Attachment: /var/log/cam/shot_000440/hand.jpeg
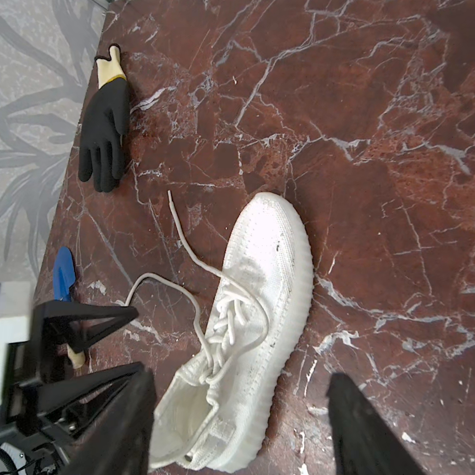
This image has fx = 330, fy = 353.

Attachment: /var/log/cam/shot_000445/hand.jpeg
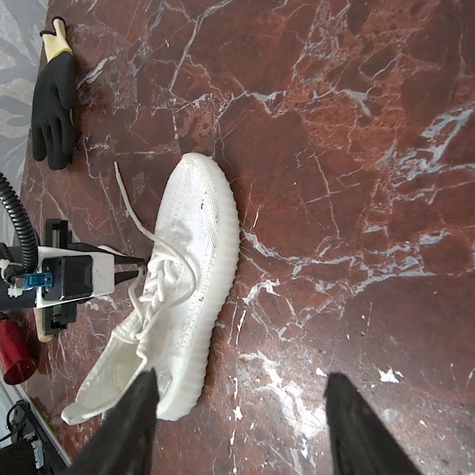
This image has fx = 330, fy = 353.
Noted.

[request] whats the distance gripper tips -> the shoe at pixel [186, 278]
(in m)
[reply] 0.214
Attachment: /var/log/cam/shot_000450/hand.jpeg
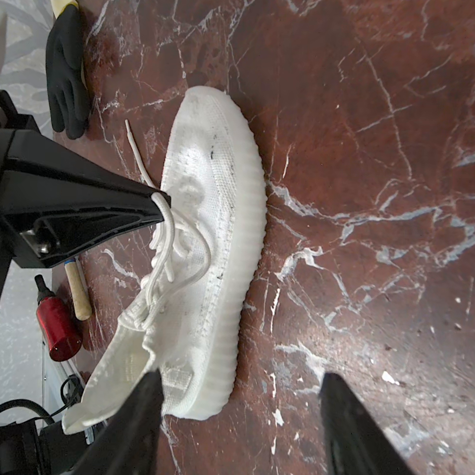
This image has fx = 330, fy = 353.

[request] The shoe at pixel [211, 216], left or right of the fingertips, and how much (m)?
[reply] 0.016 to the left
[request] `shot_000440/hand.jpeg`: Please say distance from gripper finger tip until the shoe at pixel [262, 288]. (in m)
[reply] 0.202
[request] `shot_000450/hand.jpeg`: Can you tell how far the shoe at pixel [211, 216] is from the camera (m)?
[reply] 0.226
